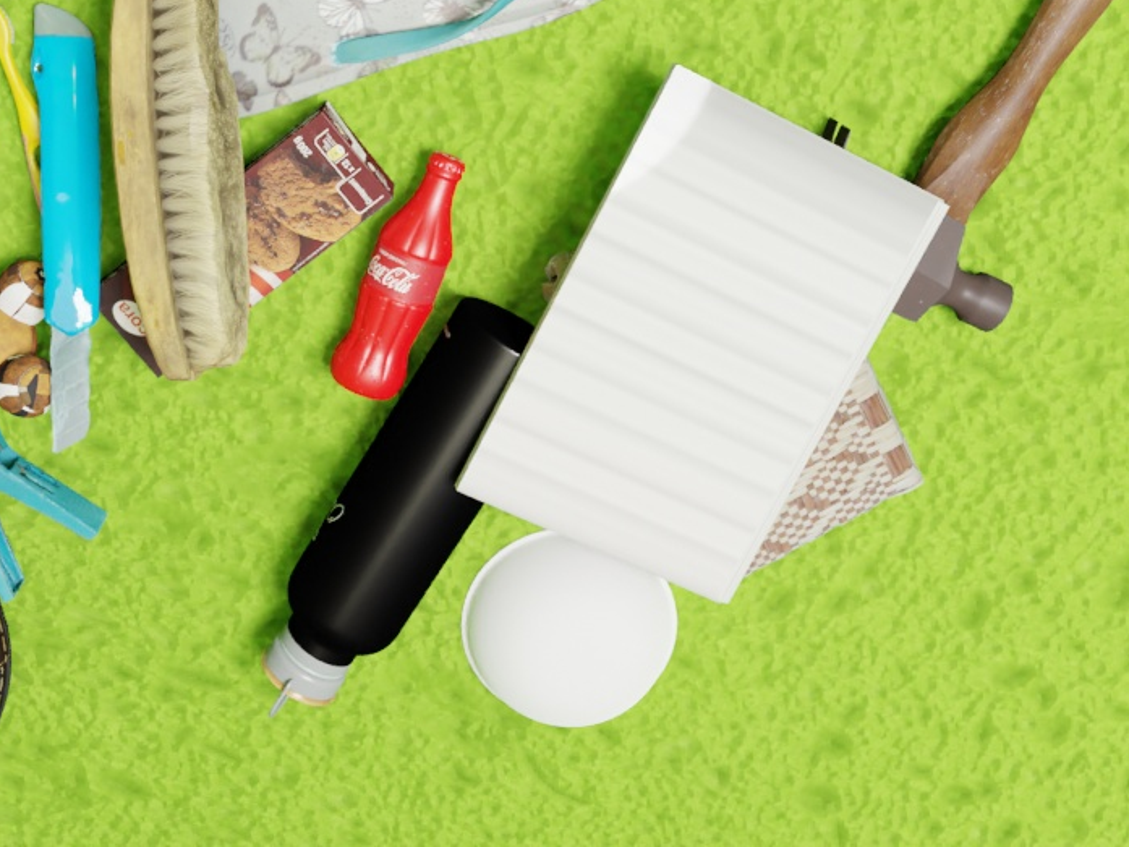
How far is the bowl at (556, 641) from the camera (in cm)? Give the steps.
Edge pixels: (461, 629), (677, 629)
Physical size across the view ≈ 10.8 cm
Size in pixels = 677 − 461 = 216 px
Focal length ≈ 1490 px
Distance from the camera = focal length × physical size ÷ size in pixels = 1490 × 10.8 ÷ 216 = 74.5 cm
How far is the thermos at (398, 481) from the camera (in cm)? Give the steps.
Edge pixels: (517, 317), (274, 714)
Physical size across the view ≈ 22.5 cm
Size in pixels = √((517 − 274)² + (714 − 317)²) = 465 px
Distance from the camera = focal length × physical size ÷ size in pixels = 1490 × 22.5 ÷ 465 = 72.1 cm
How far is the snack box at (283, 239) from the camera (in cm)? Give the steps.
Edge pixels: (122, 337), (363, 146)
Physical size across the view ≈ 14.4 cm
Size in pixels = √((363 − 122)² + (337 − 146)²) = 308 px
Distance from the camera = focal length × physical size ÷ size in pixels = 1490 × 14.4 ÷ 308 = 69.7 cm
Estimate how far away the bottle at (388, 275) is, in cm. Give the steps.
Edge pixels: (451, 154), (360, 396)
Physical size across the view ≈ 12.1 cm
Size in pixels = √((451 − 360)² + (396 − 154)²) = 259 px
Distance from the camera = focal length × physical size ÷ size in pixels = 1490 × 12.1 ÷ 259 = 69.6 cm
